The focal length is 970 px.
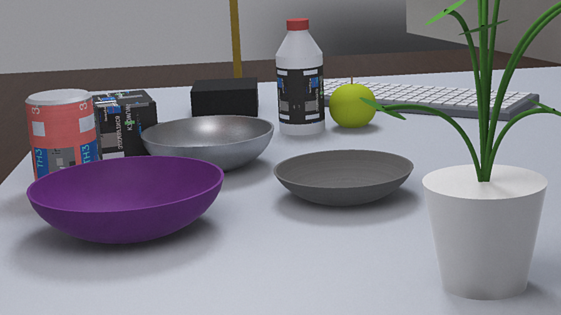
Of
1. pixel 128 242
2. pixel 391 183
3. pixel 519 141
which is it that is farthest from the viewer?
pixel 519 141

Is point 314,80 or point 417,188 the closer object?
point 417,188

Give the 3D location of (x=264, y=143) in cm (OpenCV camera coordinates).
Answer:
(-1.9, -1.6, 113.9)

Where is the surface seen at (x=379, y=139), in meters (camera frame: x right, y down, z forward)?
(0.129, -0.023, 1.274)

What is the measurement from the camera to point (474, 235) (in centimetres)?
74.3

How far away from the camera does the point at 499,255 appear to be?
0.747 m

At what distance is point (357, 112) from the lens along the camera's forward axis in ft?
4.299

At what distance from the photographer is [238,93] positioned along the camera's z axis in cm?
143.0

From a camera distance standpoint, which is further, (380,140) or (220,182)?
(380,140)

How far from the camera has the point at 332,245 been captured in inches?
35.39

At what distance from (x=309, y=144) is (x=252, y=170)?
0.430 feet

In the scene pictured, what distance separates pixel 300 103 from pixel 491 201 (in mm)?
603

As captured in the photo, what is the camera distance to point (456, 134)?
4.196ft

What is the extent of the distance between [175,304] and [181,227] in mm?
152

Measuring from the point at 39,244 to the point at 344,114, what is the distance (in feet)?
1.669

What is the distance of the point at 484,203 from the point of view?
0.729 m

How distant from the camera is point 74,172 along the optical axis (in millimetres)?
1025
